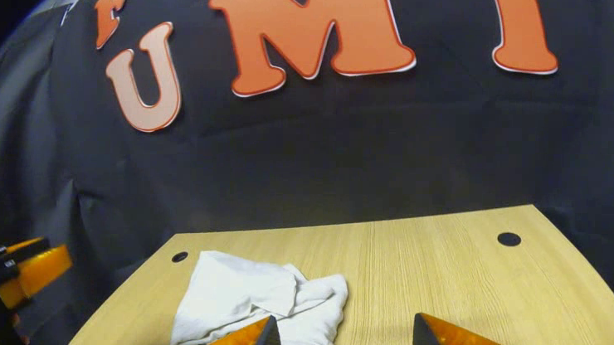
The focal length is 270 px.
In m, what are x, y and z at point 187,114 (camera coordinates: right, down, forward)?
(-0.269, -0.156, 0.547)

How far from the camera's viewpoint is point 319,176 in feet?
1.854

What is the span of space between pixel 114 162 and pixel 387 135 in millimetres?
752

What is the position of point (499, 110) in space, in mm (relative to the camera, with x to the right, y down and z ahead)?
(376, -158, 421)

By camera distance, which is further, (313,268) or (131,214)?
(131,214)

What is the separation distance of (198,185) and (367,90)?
46.5cm

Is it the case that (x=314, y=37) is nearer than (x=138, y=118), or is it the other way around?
(x=314, y=37)

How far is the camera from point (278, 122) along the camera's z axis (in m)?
0.522

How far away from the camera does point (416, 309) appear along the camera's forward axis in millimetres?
317

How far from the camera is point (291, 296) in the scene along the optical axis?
1.244 feet

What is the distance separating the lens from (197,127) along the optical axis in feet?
1.831

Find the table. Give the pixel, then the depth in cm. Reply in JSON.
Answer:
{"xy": [469, 292], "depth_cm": 31.5}

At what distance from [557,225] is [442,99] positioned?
0.494 meters

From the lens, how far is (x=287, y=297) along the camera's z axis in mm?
380

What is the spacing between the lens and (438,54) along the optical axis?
15.81 inches

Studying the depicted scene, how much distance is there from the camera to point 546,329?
0.183 meters

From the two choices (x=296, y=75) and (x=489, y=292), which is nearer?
(x=489, y=292)

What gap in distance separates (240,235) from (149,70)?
53.4 centimetres
